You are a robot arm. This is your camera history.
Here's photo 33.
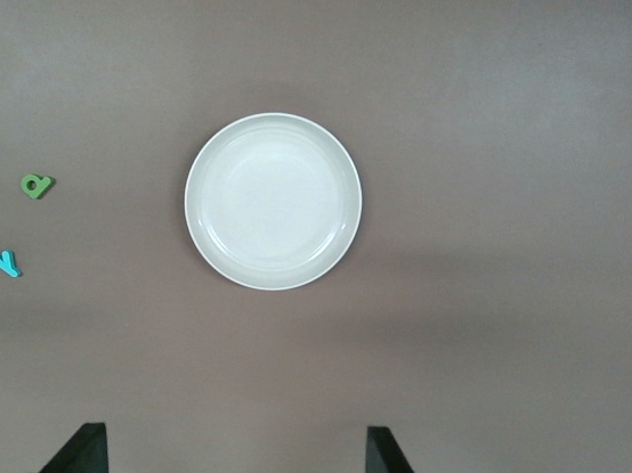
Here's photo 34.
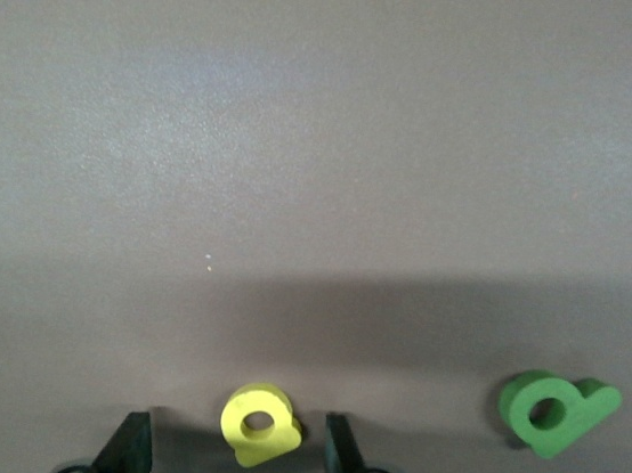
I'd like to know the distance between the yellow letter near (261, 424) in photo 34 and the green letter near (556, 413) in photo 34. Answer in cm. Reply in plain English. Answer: Best guess: 9.8cm.
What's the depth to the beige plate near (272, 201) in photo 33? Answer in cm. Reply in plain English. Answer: Around 51.2cm.
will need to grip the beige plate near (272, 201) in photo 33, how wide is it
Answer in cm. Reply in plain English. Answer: Around 19.9cm across.
